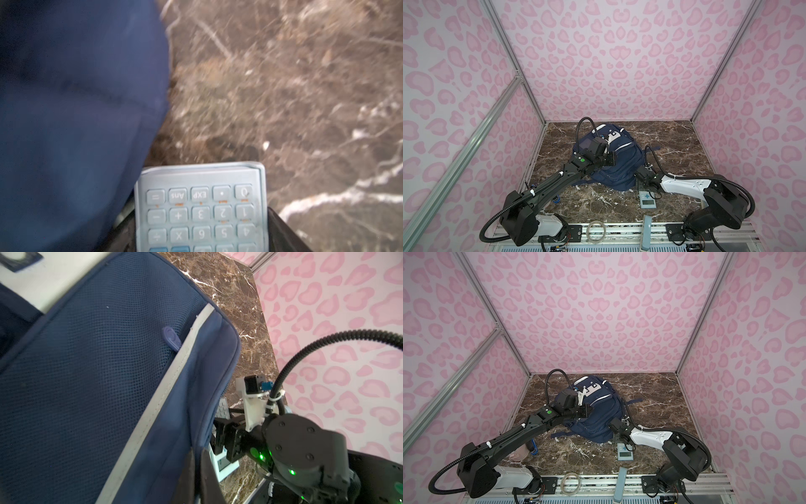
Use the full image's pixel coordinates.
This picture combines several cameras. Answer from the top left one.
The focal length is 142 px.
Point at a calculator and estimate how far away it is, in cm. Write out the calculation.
Position in the image: (200, 196)
Edges: (135, 211), (266, 206)
Apparent size = √((266 - 135)² + (211 - 206)²) = 131 px
True size ≈ 7.6 cm
Depth = focal length · true size / apparent size = 142 · 7.6 / 131 = 8.2 cm
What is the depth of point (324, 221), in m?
0.10
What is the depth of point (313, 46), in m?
0.10
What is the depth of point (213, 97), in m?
0.10
